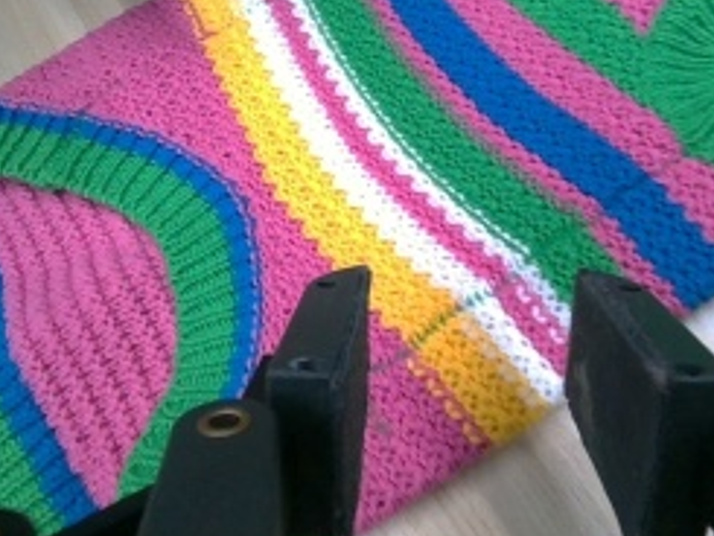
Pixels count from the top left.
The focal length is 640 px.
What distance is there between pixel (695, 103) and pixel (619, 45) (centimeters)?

I get 2.5 centimeters.

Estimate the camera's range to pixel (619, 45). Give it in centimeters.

It's 15.7 centimeters away.

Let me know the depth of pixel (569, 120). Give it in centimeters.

Roughly 15.1 centimeters from the viewpoint.

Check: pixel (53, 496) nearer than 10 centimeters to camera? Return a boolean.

False

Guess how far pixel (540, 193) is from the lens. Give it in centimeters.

Its depth is about 14.6 centimeters.

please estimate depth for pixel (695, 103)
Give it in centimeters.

About 14.7 centimeters.

